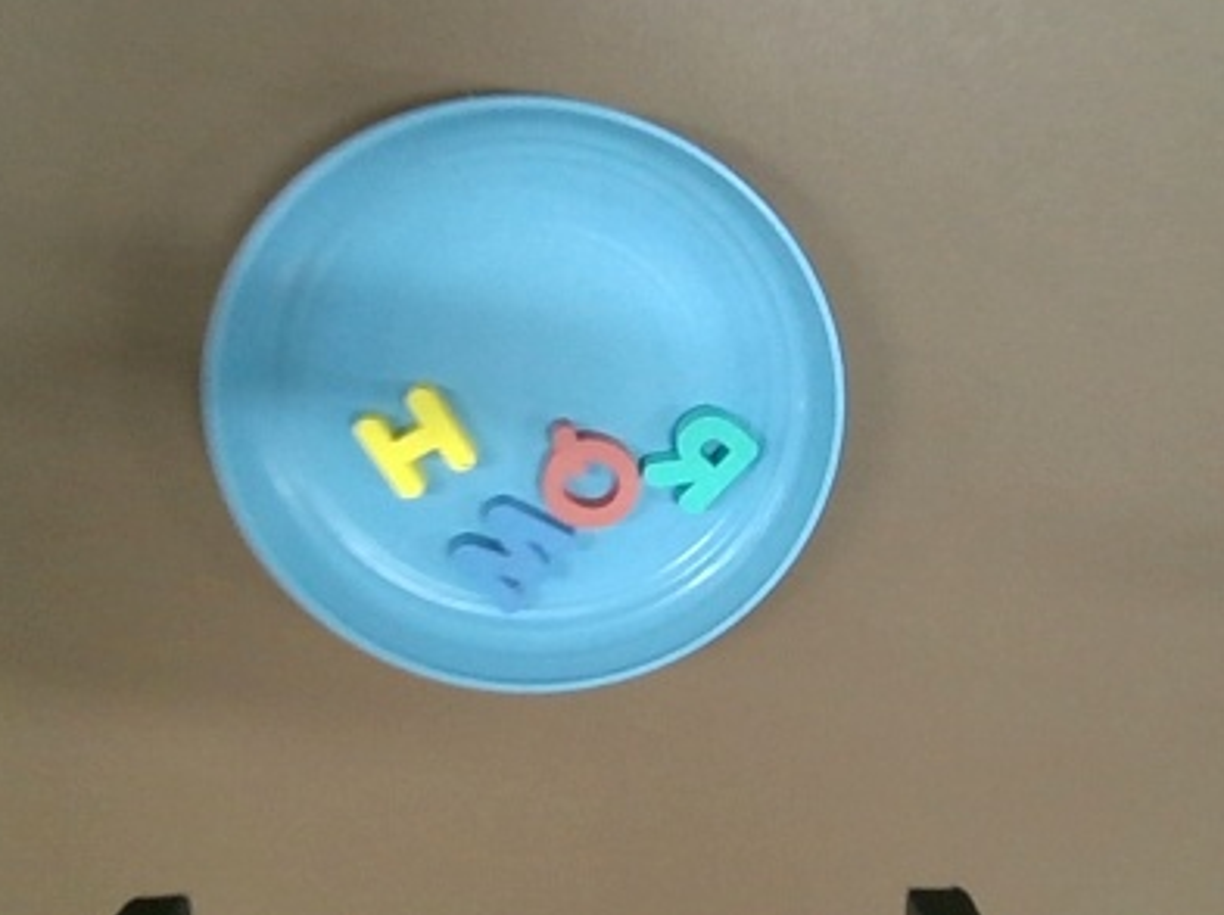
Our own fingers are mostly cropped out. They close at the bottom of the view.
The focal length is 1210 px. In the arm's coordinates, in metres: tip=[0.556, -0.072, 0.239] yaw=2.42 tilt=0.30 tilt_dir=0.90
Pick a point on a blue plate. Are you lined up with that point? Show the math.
Blue plate: pixel (534, 269)
Where the gripper would land: (579, 354)
Gap right in the image ~ -0.014 m
Gap up in the image ~ 0.028 m
Image right, in the arm's axes = (cos(yaw), sin(yaw)) = (cos(2.42), sin(2.42)) = (-0.751, 0.661)
Image up, in the arm's axes = (-sin(yaw), cos(yaw)) = (-0.661, -0.751)
Move = gap right * image right + gap up * image up = -0.014 * (-0.751, 0.661) + 0.028 * (-0.661, -0.751) = (-0.008, -0.030) m
Target = tip + move = (0.556, -0.072) + (-0.008, -0.030) = (0.548, -0.102) m
Length of the move = sqrt((-0.008)**2 + (-0.030)**2) = 0.031 m
Lined up (within 0.02 m)? 0.031 >= 0.02, so no
